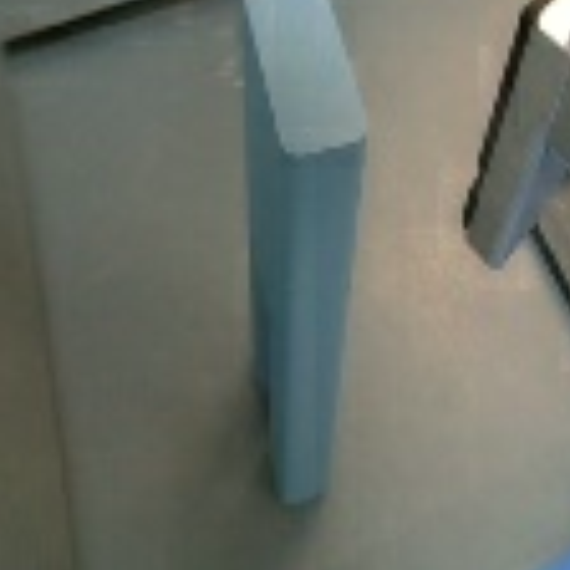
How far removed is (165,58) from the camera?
384 mm

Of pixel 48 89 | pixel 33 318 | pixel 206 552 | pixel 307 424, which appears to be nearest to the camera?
pixel 307 424

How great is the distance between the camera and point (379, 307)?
330mm

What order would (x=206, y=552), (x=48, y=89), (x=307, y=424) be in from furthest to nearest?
(x=48, y=89) → (x=206, y=552) → (x=307, y=424)

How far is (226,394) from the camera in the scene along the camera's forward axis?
0.31 meters

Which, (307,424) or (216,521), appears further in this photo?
(216,521)

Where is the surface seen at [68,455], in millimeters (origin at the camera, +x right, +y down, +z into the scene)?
(-81, 48, 303)

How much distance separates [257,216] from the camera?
233mm

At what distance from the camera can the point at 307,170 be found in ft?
0.57

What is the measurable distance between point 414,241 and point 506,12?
12.1 cm

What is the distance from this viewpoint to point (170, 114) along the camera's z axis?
37.0 centimetres

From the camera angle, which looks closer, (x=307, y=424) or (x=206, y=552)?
(x=307, y=424)

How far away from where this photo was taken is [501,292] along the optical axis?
0.33 metres

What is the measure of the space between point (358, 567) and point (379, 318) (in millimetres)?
76

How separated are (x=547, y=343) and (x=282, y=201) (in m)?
0.18

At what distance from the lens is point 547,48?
9.7 cm

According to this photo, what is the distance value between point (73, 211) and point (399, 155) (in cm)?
14.7

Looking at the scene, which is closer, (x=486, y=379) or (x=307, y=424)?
(x=307, y=424)

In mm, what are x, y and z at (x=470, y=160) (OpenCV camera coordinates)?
(84, -43, 362)

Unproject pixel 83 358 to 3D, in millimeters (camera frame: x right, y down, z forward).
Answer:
(-80, 22, 319)

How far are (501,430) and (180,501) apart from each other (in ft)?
0.40

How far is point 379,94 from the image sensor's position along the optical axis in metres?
0.38

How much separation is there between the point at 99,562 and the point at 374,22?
9.11 inches
